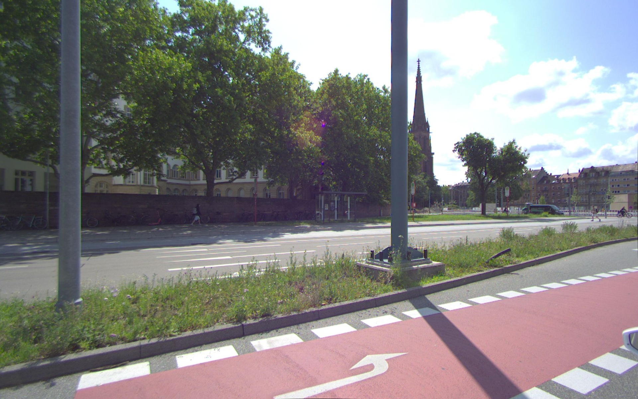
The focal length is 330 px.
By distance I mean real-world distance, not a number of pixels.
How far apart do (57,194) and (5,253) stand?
1140 centimetres

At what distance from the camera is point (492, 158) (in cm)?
4286

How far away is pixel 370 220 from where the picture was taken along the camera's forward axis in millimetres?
27551

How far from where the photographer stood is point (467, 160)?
44.3 m

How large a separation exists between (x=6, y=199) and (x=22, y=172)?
14302mm

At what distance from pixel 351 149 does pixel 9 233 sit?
28.2m

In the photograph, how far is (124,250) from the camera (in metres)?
11.8

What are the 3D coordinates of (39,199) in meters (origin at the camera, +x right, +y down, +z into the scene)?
(-17.13, -0.16, 19.90)

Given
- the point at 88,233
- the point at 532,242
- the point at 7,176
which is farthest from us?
the point at 7,176

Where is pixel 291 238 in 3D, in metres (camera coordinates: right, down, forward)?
(-1.47, 1.74, 16.05)

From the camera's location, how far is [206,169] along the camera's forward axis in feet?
96.2

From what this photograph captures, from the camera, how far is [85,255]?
10.4m

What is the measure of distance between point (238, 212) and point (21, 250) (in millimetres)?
18023

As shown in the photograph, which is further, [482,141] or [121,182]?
[121,182]

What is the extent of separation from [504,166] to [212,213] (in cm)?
3627

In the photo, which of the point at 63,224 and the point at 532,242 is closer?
the point at 63,224

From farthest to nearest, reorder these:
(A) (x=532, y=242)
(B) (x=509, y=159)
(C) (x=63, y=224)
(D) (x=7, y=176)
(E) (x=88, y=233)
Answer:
(B) (x=509, y=159), (D) (x=7, y=176), (E) (x=88, y=233), (A) (x=532, y=242), (C) (x=63, y=224)

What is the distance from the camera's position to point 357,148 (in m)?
38.4

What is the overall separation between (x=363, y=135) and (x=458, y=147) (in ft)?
55.0

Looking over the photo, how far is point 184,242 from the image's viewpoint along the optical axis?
14588 millimetres

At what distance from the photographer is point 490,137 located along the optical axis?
43594 millimetres

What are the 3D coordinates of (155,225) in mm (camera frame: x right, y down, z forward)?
(-10956, 1473, 21521)

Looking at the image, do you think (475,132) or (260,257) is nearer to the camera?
(260,257)
